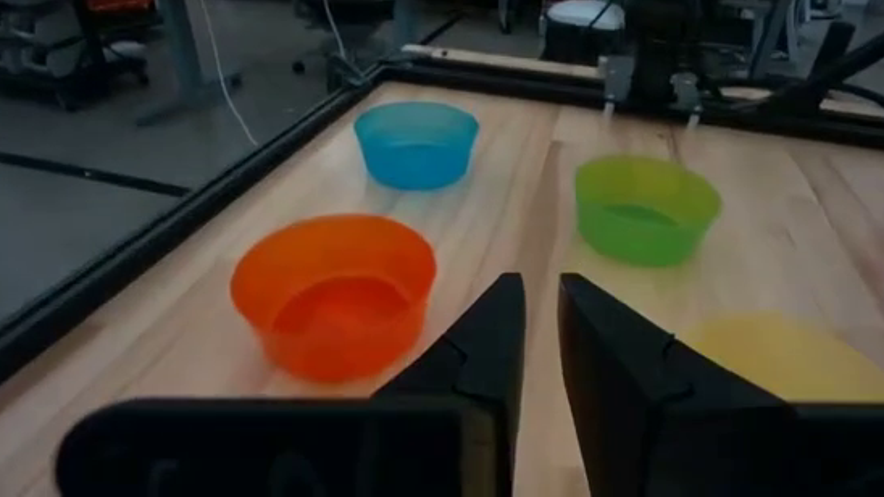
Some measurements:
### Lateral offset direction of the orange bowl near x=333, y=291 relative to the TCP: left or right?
Left

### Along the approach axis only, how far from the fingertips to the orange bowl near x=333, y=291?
23.2 cm

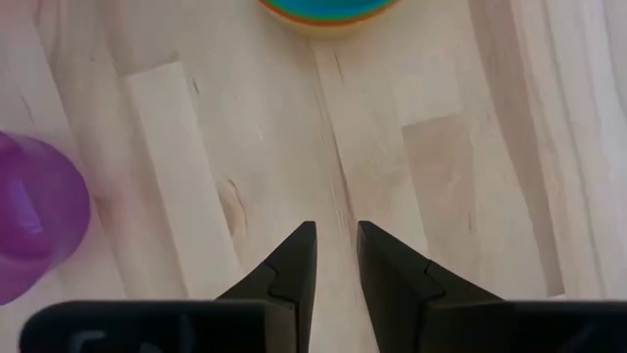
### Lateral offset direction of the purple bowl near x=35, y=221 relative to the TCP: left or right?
Left

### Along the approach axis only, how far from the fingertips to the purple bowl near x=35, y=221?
11.1 cm

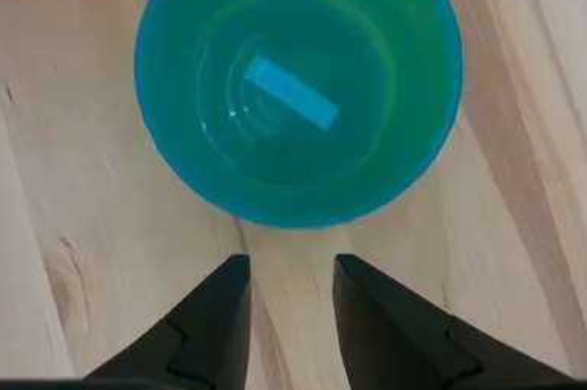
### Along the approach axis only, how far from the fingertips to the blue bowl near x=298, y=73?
13.4 cm

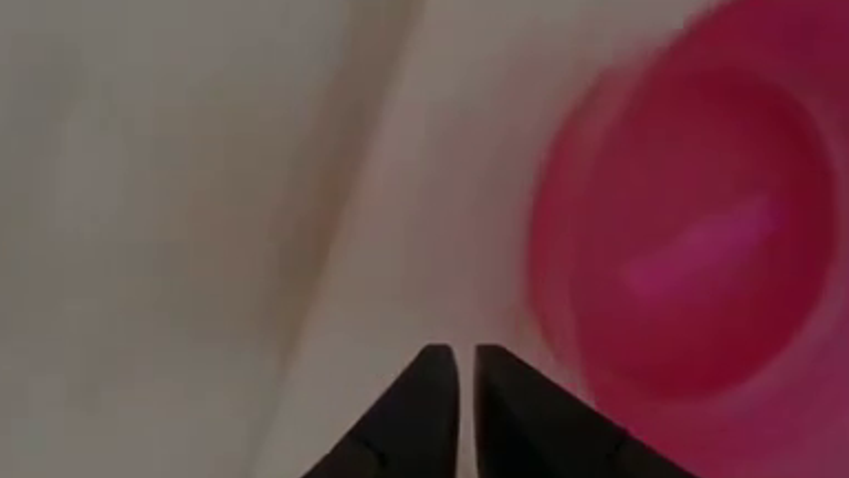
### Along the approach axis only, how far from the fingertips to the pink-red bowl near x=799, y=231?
6.1 cm

